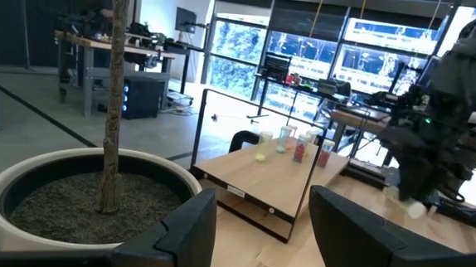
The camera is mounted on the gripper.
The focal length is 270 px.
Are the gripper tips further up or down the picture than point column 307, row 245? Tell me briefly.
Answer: The gripper tips are further up in the picture.
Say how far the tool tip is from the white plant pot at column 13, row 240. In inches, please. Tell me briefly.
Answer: Around 5.0 in, I'd say.
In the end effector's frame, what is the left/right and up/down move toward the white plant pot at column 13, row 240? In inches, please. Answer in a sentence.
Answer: It's 4.8 in left and 1.2 in down in the gripper's frame.
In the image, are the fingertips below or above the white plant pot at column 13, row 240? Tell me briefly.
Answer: In the image, the fingertips are above the white plant pot at column 13, row 240.
